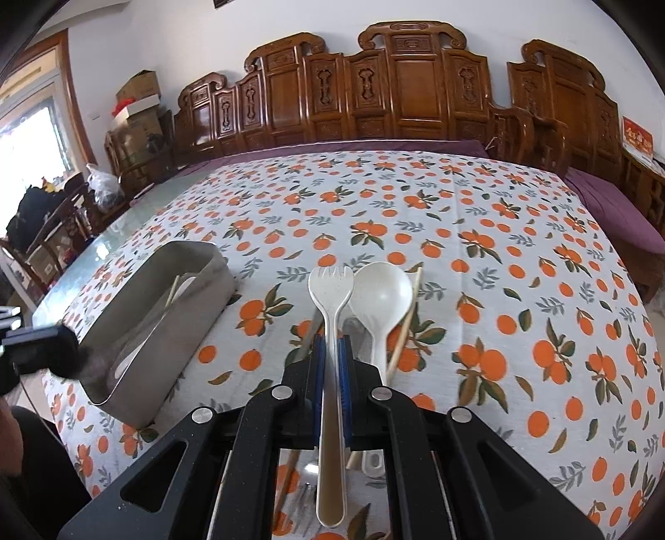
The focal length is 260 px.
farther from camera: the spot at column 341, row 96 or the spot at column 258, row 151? The spot at column 258, row 151 is further away.
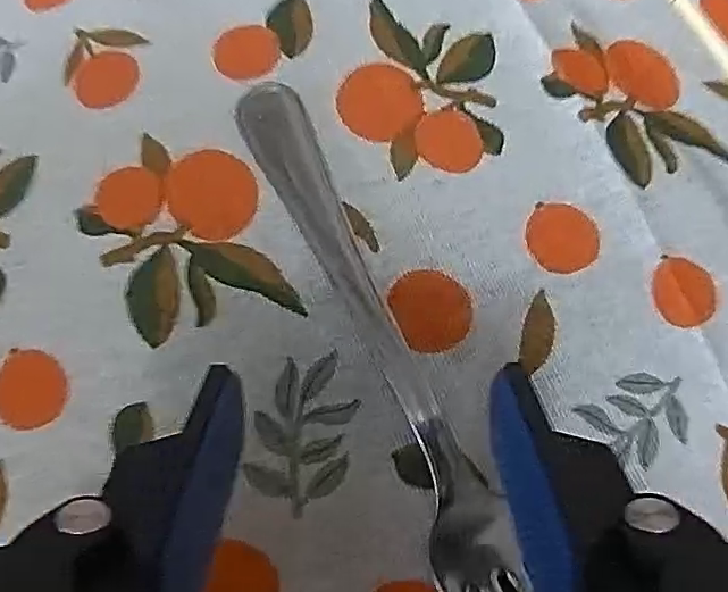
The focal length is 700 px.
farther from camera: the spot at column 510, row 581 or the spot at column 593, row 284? The spot at column 593, row 284 is further away.
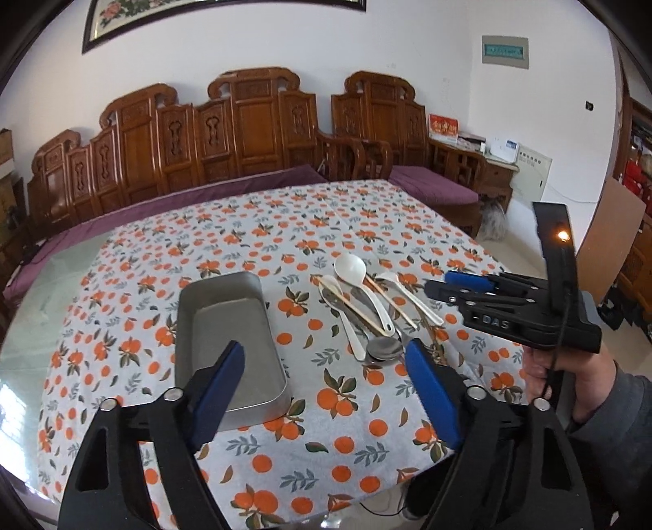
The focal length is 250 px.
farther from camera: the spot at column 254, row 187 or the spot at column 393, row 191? The spot at column 254, row 187 is further away.
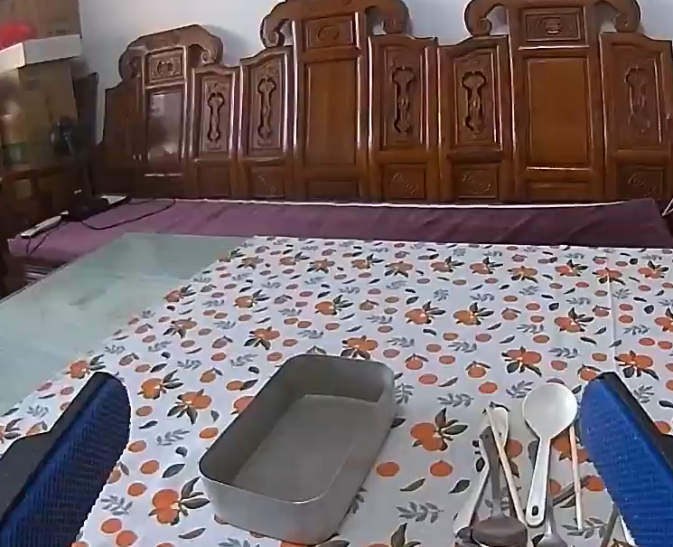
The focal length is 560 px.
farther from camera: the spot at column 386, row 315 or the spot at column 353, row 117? The spot at column 353, row 117 is further away.
